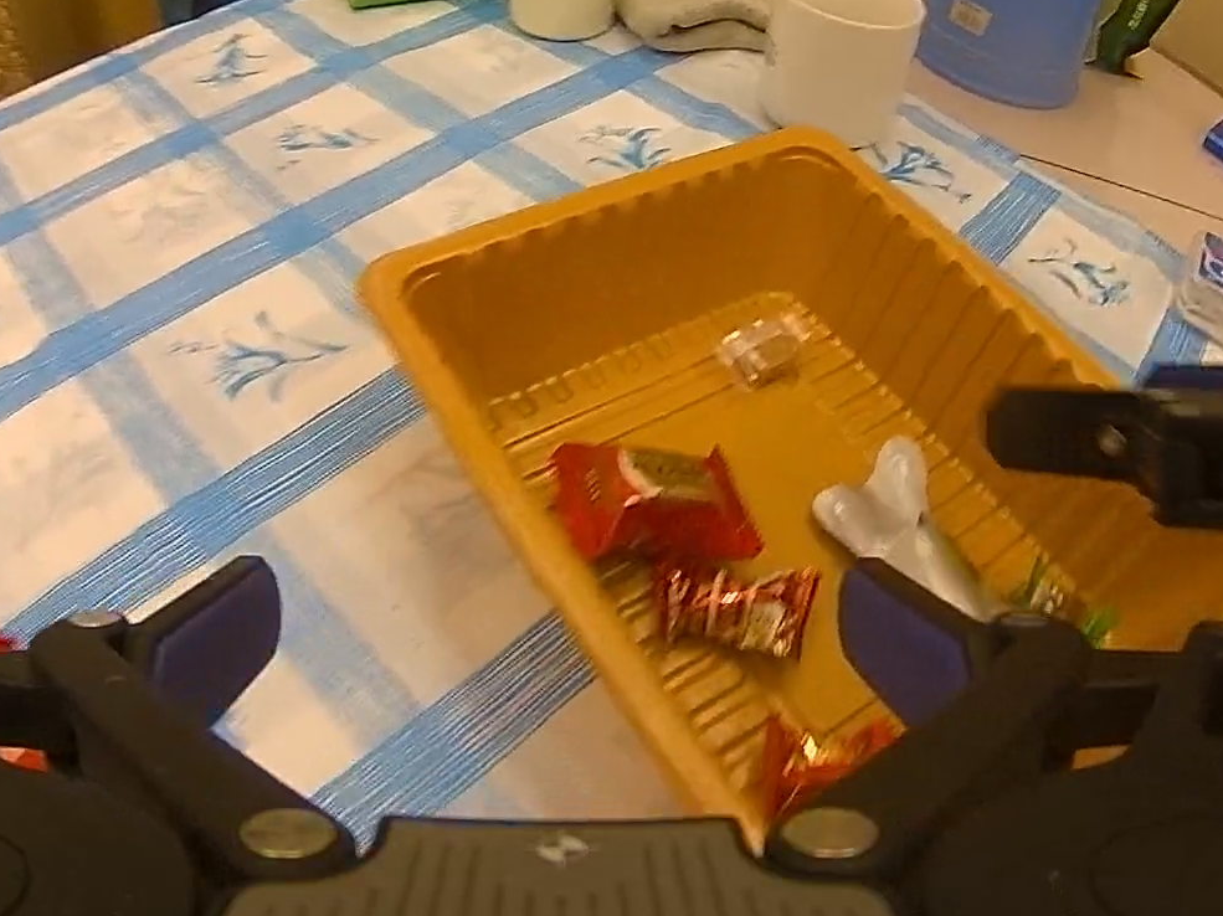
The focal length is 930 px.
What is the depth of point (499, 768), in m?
0.26
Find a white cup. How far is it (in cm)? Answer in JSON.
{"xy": [838, 52], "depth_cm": 44.4}
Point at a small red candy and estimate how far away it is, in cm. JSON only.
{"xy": [738, 611], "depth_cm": 28.2}
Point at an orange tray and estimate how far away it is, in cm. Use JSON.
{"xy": [647, 214], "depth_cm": 35.5}
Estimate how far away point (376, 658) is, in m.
0.28
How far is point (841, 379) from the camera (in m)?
0.37
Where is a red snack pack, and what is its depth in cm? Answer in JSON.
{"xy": [653, 499], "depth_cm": 28.9}
